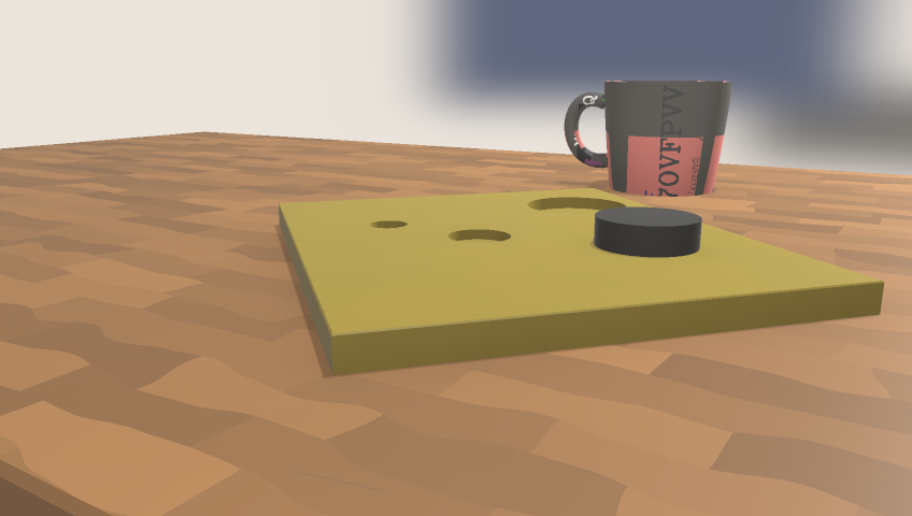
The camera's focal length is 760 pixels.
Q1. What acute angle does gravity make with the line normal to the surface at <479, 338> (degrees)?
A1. 90°.

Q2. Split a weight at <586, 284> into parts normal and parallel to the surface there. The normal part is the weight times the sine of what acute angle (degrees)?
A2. 90°.

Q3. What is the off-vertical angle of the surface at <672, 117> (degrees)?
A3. 5°.

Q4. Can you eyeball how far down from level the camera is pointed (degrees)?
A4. 14°.

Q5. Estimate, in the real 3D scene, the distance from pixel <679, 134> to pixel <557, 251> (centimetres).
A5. 21.8 centimetres.

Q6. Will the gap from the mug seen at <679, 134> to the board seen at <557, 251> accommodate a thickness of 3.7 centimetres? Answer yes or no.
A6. Yes.

